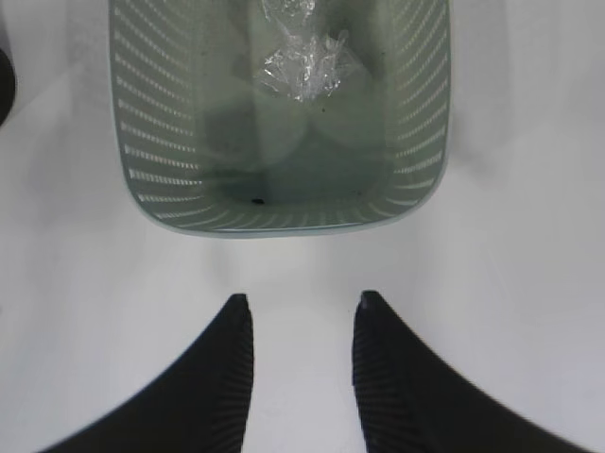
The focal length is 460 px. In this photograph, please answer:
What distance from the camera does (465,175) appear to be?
289 mm

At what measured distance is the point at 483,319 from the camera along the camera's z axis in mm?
282

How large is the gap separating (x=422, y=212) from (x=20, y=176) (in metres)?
0.265

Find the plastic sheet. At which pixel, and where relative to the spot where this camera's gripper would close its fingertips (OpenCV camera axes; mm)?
(302,61), offset (0, -109, 142)

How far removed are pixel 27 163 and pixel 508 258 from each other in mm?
315

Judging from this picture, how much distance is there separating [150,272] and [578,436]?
27.6 centimetres

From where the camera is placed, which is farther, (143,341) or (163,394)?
(143,341)

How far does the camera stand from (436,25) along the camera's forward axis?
8.81 inches

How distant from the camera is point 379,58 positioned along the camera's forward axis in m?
0.296

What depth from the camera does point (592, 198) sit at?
28.2cm

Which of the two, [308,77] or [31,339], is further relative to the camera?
[31,339]

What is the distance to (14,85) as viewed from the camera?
315 millimetres

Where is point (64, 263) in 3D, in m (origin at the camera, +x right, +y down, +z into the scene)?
(-0.156, 0.036, 0.304)

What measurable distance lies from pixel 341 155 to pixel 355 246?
0.059 meters

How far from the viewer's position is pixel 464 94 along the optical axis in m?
0.293

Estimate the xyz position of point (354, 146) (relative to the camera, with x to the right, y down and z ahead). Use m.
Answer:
(0.031, -0.040, 0.294)

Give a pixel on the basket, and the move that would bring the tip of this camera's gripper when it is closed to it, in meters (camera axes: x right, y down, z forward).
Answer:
(285,226), offset (-0.008, -0.018, 0.095)

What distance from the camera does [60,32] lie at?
12.50 inches

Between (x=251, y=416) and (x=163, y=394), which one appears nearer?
(x=163, y=394)
